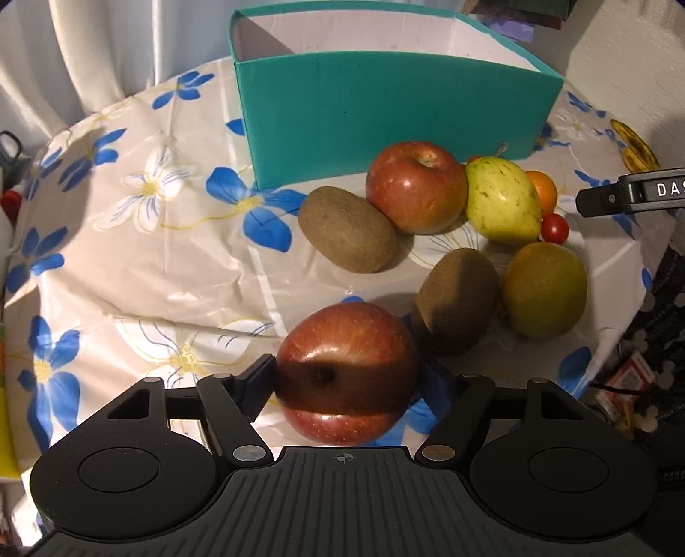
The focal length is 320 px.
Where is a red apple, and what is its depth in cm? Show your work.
Location: (347, 343)
Edge pixels: (277, 370), (417, 376)
Span in pixels = √((417 - 277)² + (376 - 370)²) = 140 px
Real span ≈ 5.6 cm
Distance from the camera = focal length × real span / span in pixels = 320 × 5.6 / 140 = 12.8 cm
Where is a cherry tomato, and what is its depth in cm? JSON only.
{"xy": [555, 227], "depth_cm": 21.9}
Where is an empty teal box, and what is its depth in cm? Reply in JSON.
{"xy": [385, 112], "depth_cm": 20.5}
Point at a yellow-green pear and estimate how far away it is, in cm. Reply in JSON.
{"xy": [501, 202], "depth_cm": 18.9}
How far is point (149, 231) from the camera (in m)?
0.218
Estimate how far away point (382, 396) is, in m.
0.115
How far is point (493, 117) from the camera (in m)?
0.227
